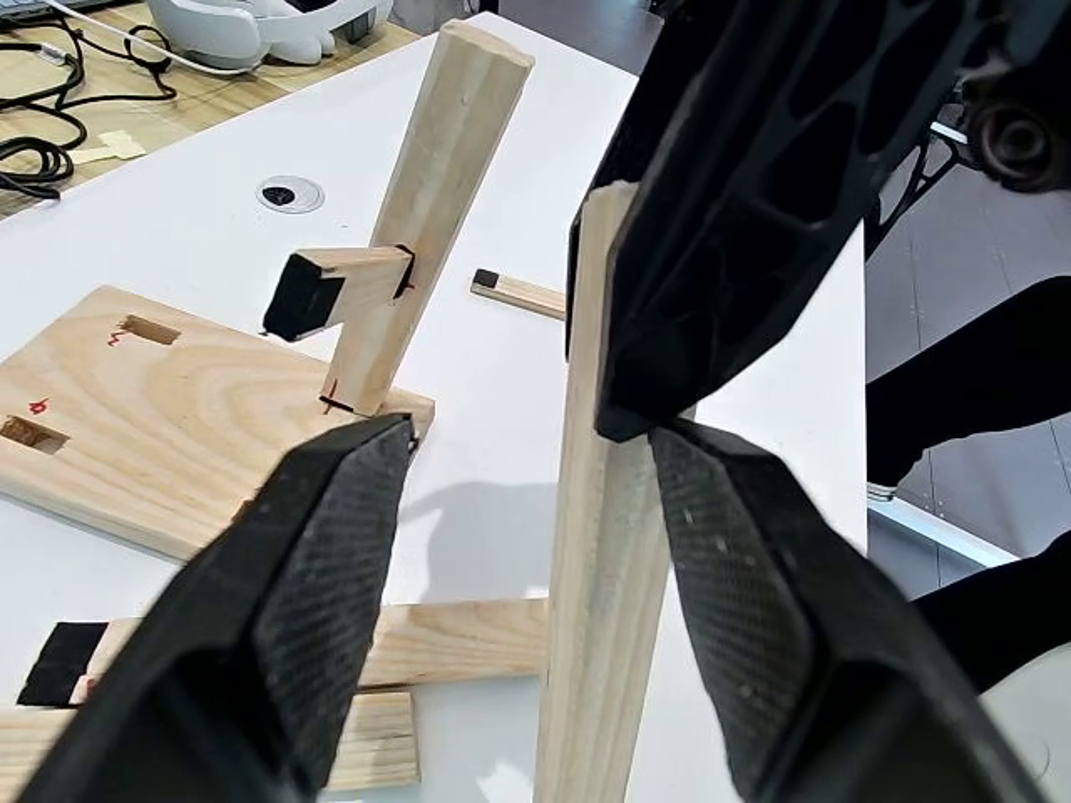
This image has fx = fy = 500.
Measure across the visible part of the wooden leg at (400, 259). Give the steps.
Physical size ≈ 20.7 cm
Endpoints: (343, 404), (490, 36)
Size in pixels = √((490 − 343)² + (404 − 36)²) = 396 px
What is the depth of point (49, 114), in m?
0.474
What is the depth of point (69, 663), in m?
0.220
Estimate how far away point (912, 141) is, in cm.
6.8
